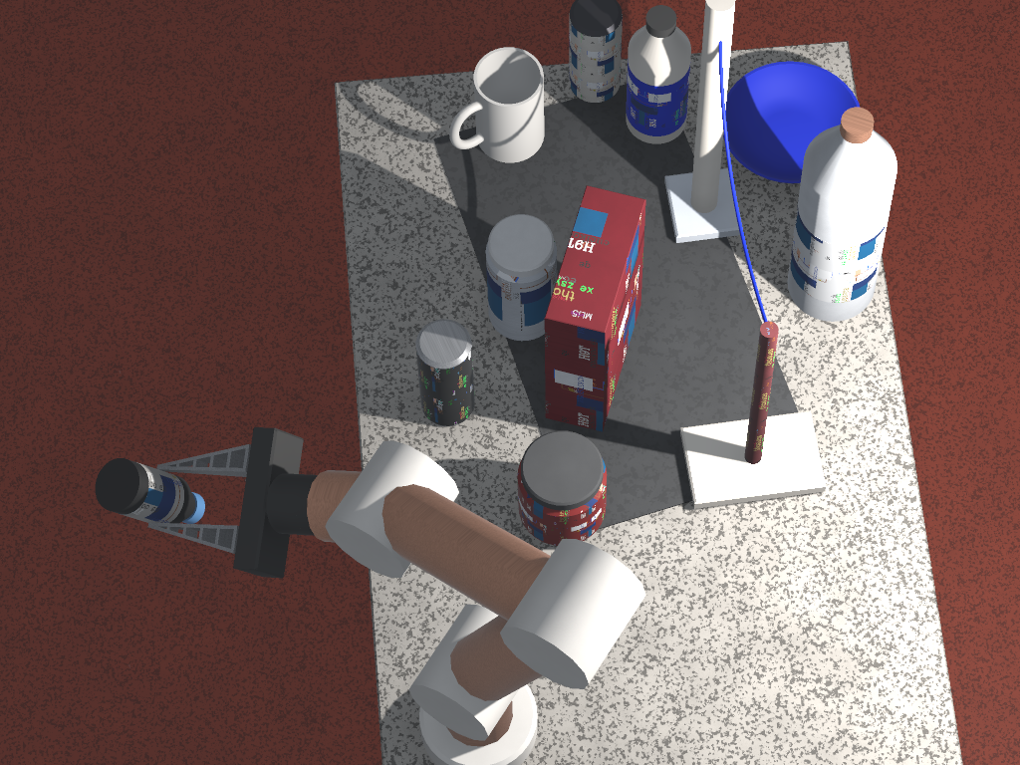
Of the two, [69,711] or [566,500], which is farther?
[69,711]

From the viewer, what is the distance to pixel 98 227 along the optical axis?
3955 mm

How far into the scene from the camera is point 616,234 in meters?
2.904

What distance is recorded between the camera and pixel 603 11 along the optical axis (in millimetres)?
3109

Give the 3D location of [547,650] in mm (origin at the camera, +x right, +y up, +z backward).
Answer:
(30, -215, -2489)

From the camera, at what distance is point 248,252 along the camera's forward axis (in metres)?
3.935

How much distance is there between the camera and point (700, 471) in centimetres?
301.1

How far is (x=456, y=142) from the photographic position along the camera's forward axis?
313.9cm

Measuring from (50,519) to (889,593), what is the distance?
4.013 ft

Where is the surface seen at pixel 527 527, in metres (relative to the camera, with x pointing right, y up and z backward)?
(0.017, -0.140, -2.989)

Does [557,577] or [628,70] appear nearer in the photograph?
[557,577]

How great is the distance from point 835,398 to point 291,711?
2.982 feet

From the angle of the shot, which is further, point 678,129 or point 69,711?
point 69,711

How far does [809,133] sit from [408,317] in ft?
1.507

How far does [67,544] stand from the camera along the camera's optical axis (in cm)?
375.8

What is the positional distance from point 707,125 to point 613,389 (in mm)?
277

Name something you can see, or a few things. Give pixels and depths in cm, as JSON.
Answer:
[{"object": "bowl", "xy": [783, 116], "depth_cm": 320.5}]

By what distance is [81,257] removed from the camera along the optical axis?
3.936 metres
